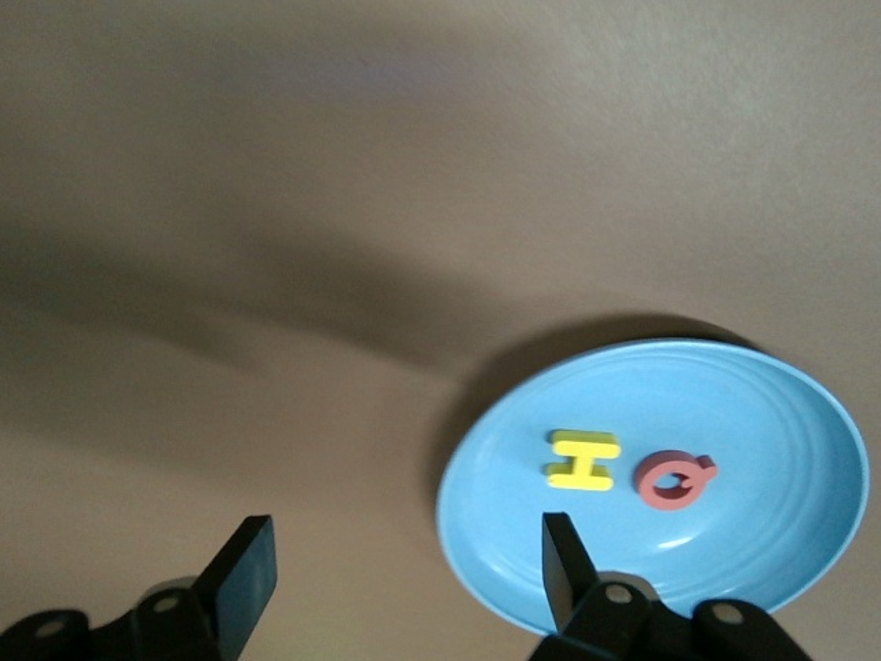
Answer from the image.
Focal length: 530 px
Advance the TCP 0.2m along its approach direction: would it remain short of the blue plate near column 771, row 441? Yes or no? no
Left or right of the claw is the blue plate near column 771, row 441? Horizontally, the blue plate near column 771, row 441 is offset from the gripper to the right.
